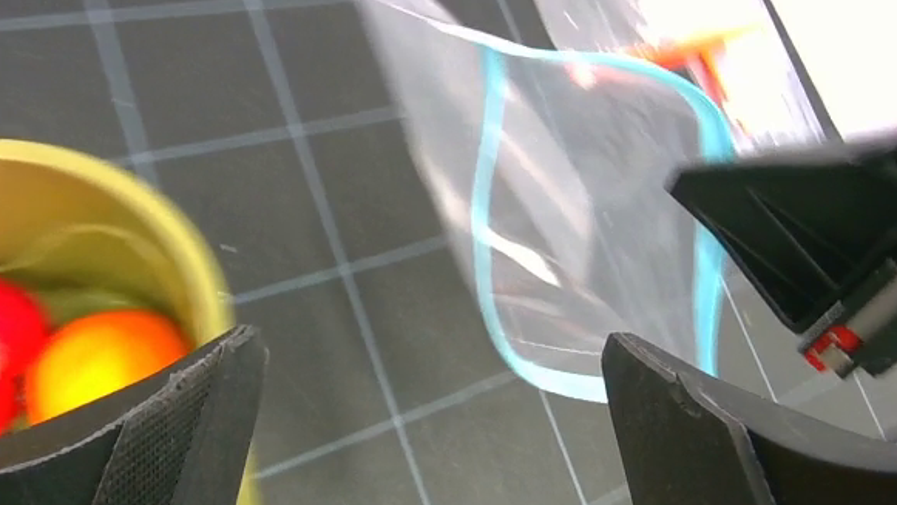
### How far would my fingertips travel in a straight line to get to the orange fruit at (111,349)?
18.5 cm

